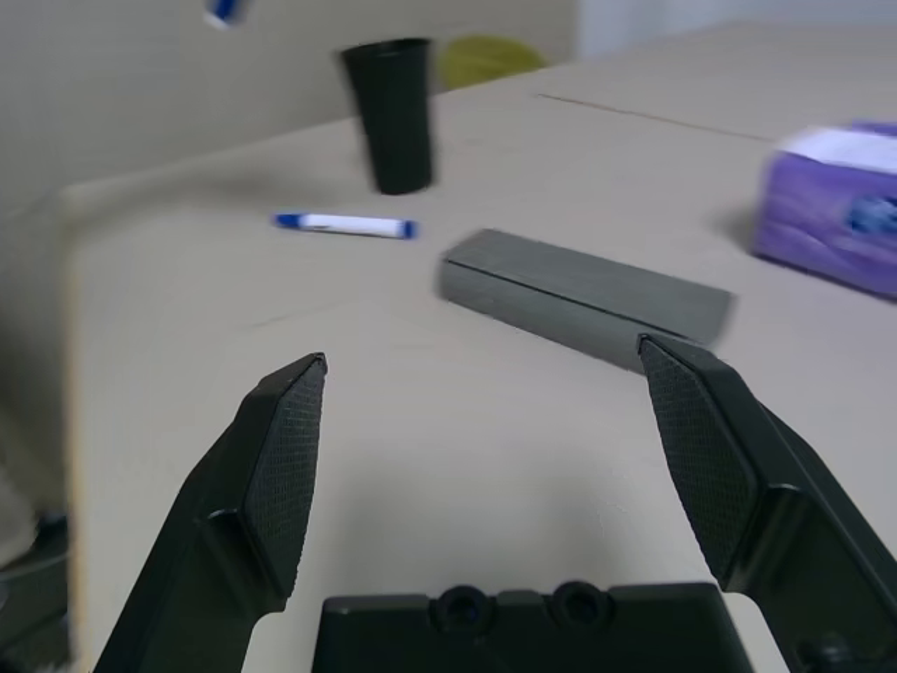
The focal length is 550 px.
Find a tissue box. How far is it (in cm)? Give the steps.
Location: (830, 202)
Endpoints: (825, 129), (825, 275)
Apparent size = 275 - 129 = 146 px
True size ≈ 8.5 cm
Depth = focal length × true size / apparent size = 550 × 8.5 / 146 = 32.0 cm
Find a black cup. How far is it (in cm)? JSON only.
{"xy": [387, 73], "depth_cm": 44.5}
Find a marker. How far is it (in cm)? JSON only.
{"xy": [290, 220], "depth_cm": 46.9}
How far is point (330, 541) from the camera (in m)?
0.216
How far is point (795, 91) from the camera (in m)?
0.621
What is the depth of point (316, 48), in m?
0.968
